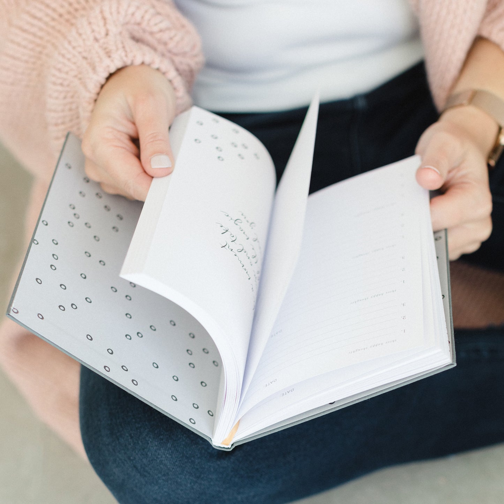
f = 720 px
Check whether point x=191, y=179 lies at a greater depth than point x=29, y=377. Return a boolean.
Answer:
false
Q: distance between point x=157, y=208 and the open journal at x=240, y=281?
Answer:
6.6 centimeters
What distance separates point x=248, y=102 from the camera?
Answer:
63.8 centimeters
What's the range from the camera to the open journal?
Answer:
42.8 centimeters
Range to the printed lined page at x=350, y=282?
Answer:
46.2 centimeters
